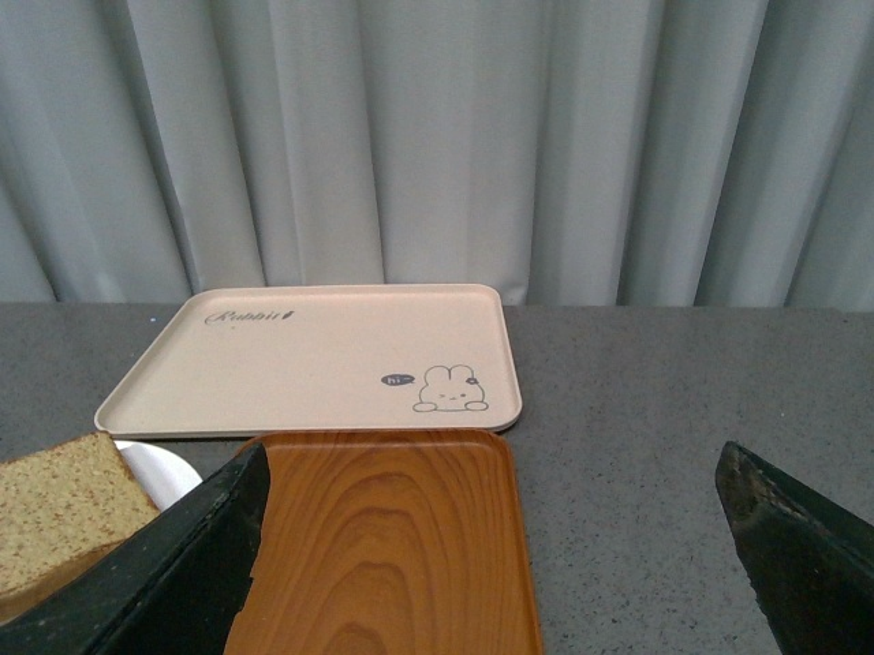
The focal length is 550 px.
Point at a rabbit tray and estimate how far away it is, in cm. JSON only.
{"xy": [316, 355], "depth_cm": 56.6}
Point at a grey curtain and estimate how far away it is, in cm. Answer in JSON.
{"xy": [437, 137], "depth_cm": 57.9}
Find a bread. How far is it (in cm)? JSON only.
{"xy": [62, 512], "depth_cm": 32.4}
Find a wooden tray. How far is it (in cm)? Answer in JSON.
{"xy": [384, 547], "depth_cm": 36.5}
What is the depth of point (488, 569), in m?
0.349
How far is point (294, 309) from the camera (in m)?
0.646
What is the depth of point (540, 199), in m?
0.633
